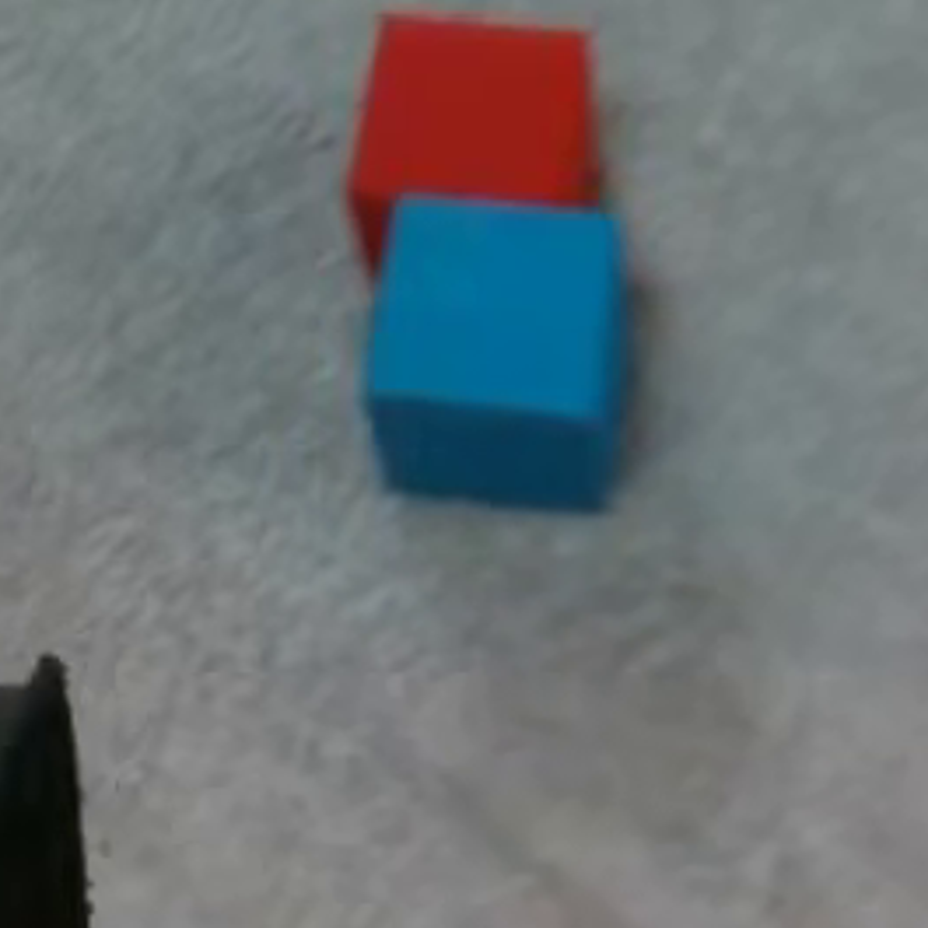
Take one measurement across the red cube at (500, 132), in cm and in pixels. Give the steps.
Actual span ≈ 4.1 cm
Edges: (354, 145), (598, 124)
Apparent span = sqrt((598 - 354)^2 + (145 - 124)^2) = 245 px
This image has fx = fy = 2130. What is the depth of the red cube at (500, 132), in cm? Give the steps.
Distance from the camera = focal length * actual span / apparent span = 2130 * 4.1 / 245 = 35.6 cm
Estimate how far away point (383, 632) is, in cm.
36.3
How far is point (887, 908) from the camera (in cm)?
33.4
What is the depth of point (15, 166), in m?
0.416
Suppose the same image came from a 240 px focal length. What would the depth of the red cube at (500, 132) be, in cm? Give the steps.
Distance from the camera = focal length * actual span / apparent span = 240 * 4.1 / 245 = 4.0 cm
